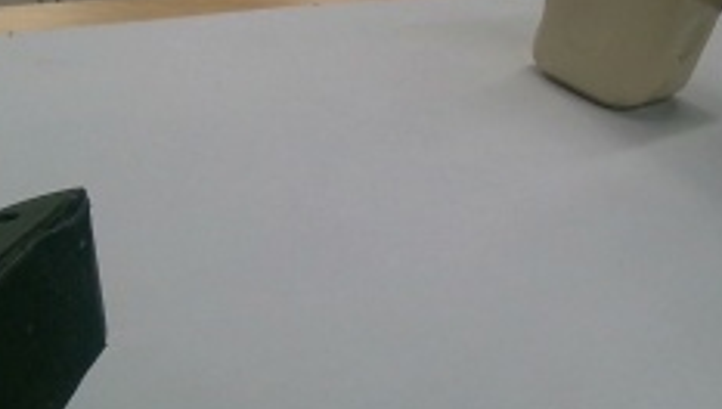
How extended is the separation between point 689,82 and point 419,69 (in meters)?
0.20

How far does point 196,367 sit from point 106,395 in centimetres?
2.5

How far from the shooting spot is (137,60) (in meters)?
0.36

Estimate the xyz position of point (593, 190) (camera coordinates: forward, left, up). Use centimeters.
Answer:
(31.8, -11.0, 0.7)

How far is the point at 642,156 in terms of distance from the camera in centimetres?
35.4

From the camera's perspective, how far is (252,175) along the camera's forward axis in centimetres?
28.5

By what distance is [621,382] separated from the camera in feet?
0.71

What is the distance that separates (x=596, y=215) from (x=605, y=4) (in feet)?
0.46

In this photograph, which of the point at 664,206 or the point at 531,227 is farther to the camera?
the point at 664,206

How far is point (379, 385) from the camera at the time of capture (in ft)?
0.66

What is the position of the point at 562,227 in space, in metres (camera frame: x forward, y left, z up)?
(0.287, -0.086, -0.010)

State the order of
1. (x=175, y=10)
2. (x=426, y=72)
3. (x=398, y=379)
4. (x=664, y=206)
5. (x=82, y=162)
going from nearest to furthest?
(x=398, y=379), (x=82, y=162), (x=664, y=206), (x=426, y=72), (x=175, y=10)

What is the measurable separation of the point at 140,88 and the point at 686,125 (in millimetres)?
308

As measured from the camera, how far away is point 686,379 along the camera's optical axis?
22.2 centimetres

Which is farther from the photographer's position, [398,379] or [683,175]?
[683,175]

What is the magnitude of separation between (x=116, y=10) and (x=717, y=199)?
1.303 ft

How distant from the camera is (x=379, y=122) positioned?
0.34 meters

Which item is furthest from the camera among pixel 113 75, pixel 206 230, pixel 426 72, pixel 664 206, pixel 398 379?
pixel 426 72

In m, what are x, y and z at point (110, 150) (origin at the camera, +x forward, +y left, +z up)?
(0.284, 0.106, 0.023)

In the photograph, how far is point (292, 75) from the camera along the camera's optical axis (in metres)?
0.37

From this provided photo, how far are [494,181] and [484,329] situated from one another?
101 mm

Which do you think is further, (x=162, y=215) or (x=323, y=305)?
(x=162, y=215)

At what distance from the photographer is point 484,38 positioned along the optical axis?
1.540 ft
